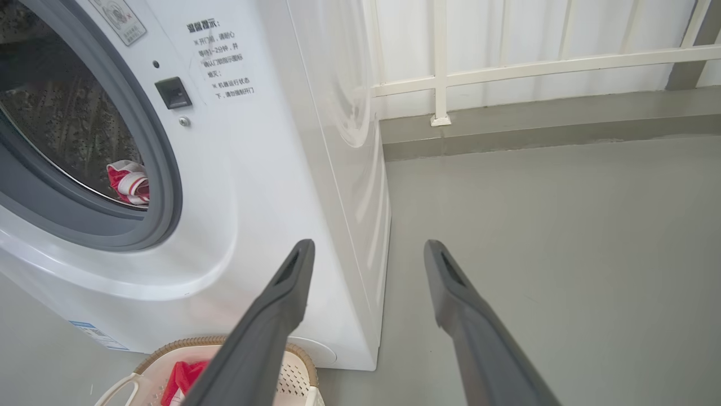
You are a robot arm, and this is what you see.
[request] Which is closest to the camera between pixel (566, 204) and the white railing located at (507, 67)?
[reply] pixel (566, 204)
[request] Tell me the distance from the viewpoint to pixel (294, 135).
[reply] 20.6 cm
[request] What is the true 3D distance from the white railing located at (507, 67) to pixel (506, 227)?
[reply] 58.4 cm
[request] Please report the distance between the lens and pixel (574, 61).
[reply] 86.6 cm
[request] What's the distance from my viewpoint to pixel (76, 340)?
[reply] 64.0 cm
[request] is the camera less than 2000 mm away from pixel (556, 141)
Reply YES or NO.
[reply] YES
